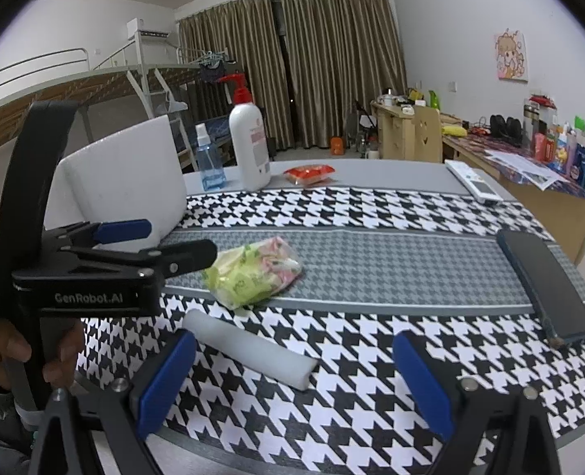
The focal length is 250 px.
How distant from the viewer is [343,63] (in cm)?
294.7

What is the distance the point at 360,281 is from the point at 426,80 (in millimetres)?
2975

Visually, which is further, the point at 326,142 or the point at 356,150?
the point at 326,142

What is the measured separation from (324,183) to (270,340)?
0.292 metres

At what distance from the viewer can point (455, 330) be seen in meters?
0.149

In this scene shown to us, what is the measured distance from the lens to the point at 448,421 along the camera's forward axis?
0.050m

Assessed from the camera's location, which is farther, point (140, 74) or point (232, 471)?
point (140, 74)

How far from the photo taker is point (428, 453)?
0.083 metres

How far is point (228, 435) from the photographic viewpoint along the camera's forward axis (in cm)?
11.0

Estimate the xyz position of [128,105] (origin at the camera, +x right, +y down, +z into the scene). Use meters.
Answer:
(-2.056, -1.744, 2.370)

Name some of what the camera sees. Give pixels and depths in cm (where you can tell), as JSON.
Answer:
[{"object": "dark phone", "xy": [546, 286]}, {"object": "white foam strip", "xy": [250, 348], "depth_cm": 15.2}, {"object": "white remote", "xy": [474, 182], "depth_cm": 32.8}]

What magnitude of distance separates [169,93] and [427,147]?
2068 mm

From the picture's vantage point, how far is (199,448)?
10.1 cm

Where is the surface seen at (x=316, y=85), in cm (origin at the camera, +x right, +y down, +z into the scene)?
(34.3, -223.4, 317.3)

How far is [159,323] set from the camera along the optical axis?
0.192 meters

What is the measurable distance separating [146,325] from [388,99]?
286.6 centimetres

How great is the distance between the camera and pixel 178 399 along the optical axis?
0.131m
